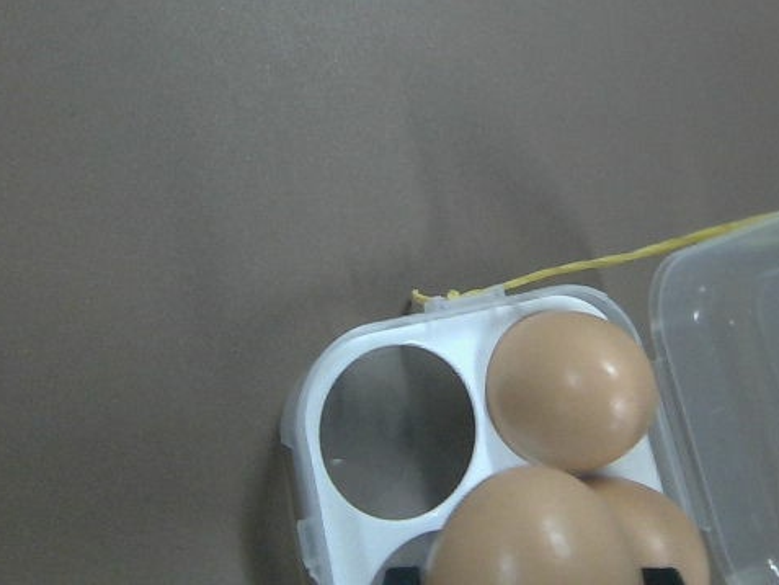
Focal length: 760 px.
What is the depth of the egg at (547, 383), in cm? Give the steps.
Physical size: about 4.3 cm
Edges: (489, 368), (651, 412)
Size in pixels = sqrt((651 - 489)^2 + (412 - 368)^2) = 168 px
Depth = focal length * physical size / size in pixels = 760 * 4.3 / 168 = 19.5 cm
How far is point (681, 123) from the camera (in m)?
0.305
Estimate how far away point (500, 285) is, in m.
0.247
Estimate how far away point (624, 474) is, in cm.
21.0
